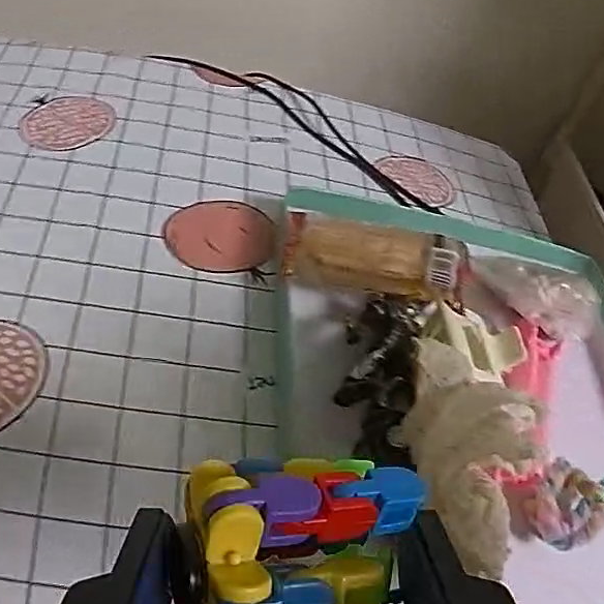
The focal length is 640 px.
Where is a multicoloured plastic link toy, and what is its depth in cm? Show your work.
Location: (281, 556)
Edge pixels: (192, 561), (391, 567)
Size in pixels = sqrt((391 - 192)**2 + (567 - 561)**2) = 199 px
Actual size ~ 3.5 cm
Depth = focal length * actual size / size in pixels = 640 * 3.5 / 199 = 11.3 cm
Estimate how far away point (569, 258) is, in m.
0.413
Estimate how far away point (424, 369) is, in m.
0.262
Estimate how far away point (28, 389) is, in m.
0.282
